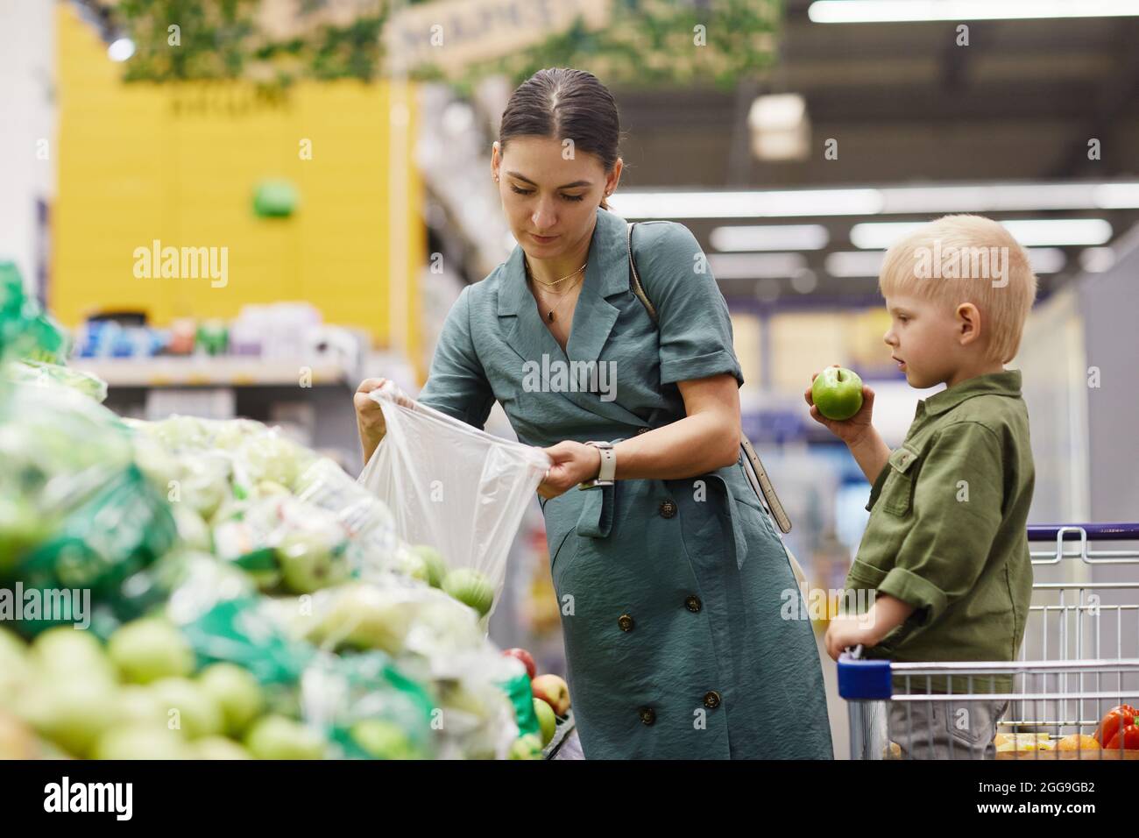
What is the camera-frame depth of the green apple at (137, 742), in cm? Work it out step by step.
Edges: (94, 747), (190, 747)
Physical size across the line of sight ≈ 7.4 cm
Size in pixels = 190 − 94 = 96 px
Focal length ≈ 1170 px
Distance = focal length × physical size ÷ size in pixels = 1170 × 7.4 ÷ 96 = 90.2 cm
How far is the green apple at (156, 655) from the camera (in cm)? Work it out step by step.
Edges: (106, 653), (193, 653)
Physical size across the line of sight ≈ 7.1 cm
Size in pixels = 193 − 106 = 87 px
Distance = focal length × physical size ÷ size in pixels = 1170 × 7.1 ÷ 87 = 95.5 cm
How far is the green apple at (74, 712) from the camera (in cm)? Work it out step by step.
Edges: (15, 712), (120, 712)
Physical size across the line of sight ≈ 8.2 cm
Size in pixels = 120 − 15 = 105 px
Distance = focal length × physical size ÷ size in pixels = 1170 × 8.2 ÷ 105 = 91.4 cm
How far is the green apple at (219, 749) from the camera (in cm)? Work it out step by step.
Edges: (193, 752), (249, 752)
Physical size across the line of sight ≈ 4.4 cm
Size in pixels = 249 − 193 = 56 px
Distance = focal length × physical size ÷ size in pixels = 1170 × 4.4 ÷ 56 = 91.9 cm
